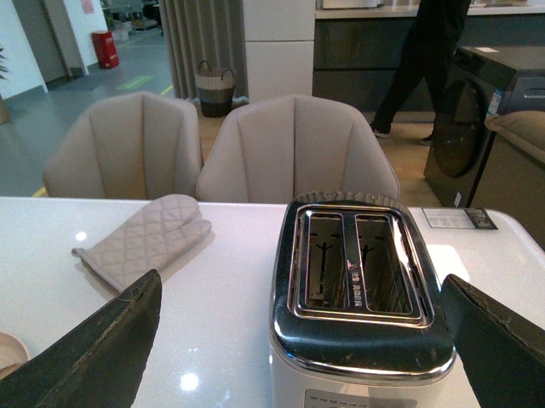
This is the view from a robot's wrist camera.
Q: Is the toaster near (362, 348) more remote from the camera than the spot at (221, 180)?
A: no
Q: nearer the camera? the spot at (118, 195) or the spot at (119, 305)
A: the spot at (119, 305)
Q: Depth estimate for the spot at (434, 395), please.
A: 25.7 centimeters
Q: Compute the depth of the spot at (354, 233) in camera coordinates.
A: 37.6 centimeters
